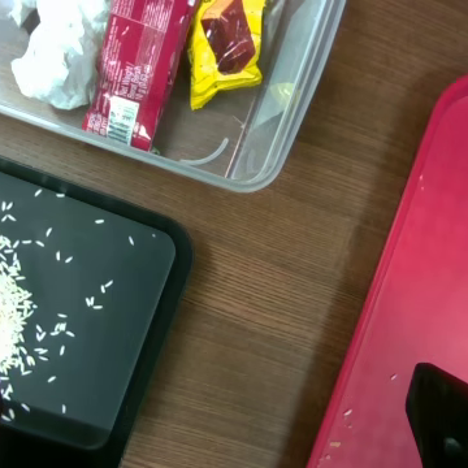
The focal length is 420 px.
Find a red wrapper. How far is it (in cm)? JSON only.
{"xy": [144, 44], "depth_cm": 25.1}
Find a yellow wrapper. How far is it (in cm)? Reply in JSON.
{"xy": [225, 43], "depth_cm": 26.2}
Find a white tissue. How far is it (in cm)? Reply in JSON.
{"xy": [55, 72], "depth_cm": 23.9}
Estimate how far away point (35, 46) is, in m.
0.244
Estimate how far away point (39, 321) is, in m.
0.289
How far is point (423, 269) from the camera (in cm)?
32.1
